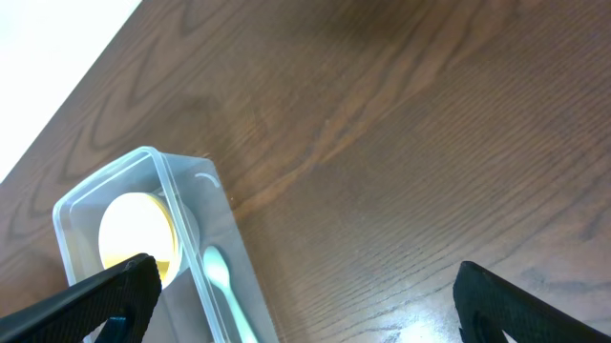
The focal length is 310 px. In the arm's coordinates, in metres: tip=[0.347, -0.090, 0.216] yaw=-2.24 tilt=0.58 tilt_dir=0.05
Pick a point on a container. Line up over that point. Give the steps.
Container: pixel (192, 318)
Going straight down, the gripper lands at: (396, 206)
Gap right in the picture ~ -0.259 m
Gap up in the picture ~ -0.163 m
Picture right, in the arm's axes = (cos(yaw), sin(yaw)) = (cos(-2.24), sin(-2.24)) = (-0.620, -0.784)
Picture up, in the arm's axes = (-sin(yaw), cos(yaw)) = (0.784, -0.620)
Move = gap right * picture right + gap up * picture up = -0.259 * (-0.620, -0.784) + (-0.163) * (0.784, -0.620) = (0.033, 0.304) m
Goal = tip + move = (0.347, -0.090) + (0.033, 0.304) = (0.380, 0.214) m
Length of the move = sqrt(0.033**2 + 0.304**2) = 0.306 m
Already lined up (within 0.02 m)? 0.306 >= 0.02, so no
